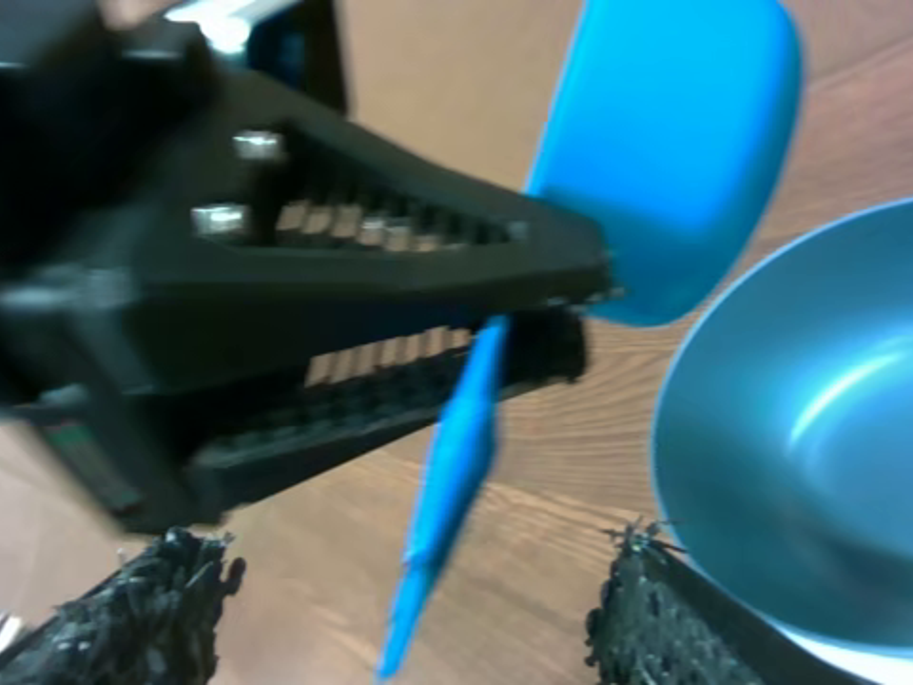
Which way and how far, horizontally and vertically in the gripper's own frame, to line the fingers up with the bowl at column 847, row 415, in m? 0.189 to the right, 0.073 down
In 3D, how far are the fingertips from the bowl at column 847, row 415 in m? 0.260
